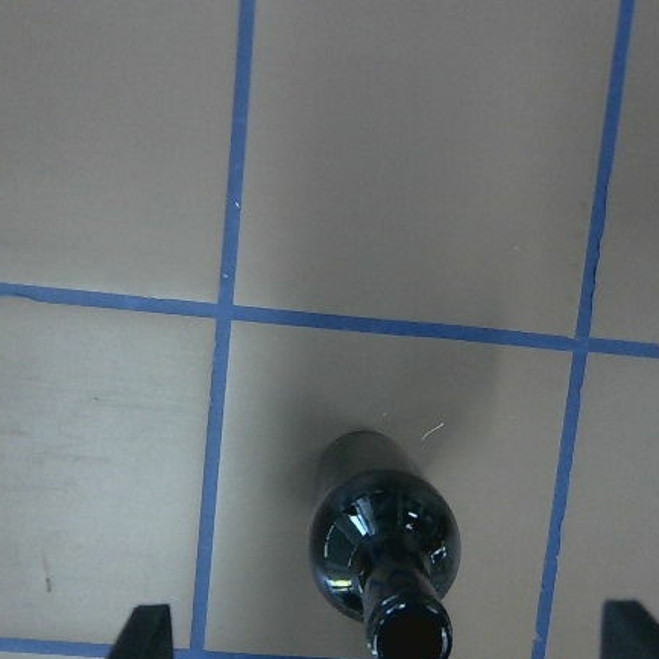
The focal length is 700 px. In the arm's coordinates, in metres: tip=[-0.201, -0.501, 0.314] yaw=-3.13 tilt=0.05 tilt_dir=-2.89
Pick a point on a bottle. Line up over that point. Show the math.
Bottle: pixel (386, 547)
Where the gripper would land: (322, 409)
Error right in the picture ≈ 0.021 m
Error up in the picture ≈ -0.035 m
Picture right, in the arm's axes = (cos(yaw), sin(yaw)) = (cos(-3.13), sin(-3.13)) = (-1.000, -0.012)
Picture up, in the arm's axes = (-sin(yaw), cos(yaw)) = (0.012, -1.000)
Move = error right * picture right + error up * picture up = 0.021 * (-1.000, -0.012) + (-0.035) * (0.012, -1.000) = (-0.021, 0.035) m
Goal = tip + move = (-0.201, -0.501) + (-0.021, 0.035) = (-0.222, -0.466) m
Length of the move = sqrt((-0.021)^2 + 0.035^2) = 0.041 m
Lined up before the move (within 0.02 m)? 0.041 >= 0.02, so no
